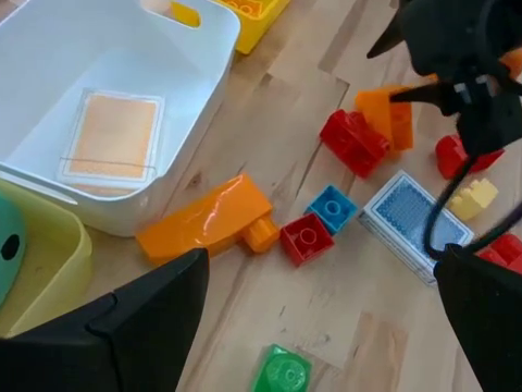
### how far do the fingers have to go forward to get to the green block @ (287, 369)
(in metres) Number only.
0.074

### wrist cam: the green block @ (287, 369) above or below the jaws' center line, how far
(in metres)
0.120 down

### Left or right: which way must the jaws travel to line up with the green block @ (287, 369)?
left

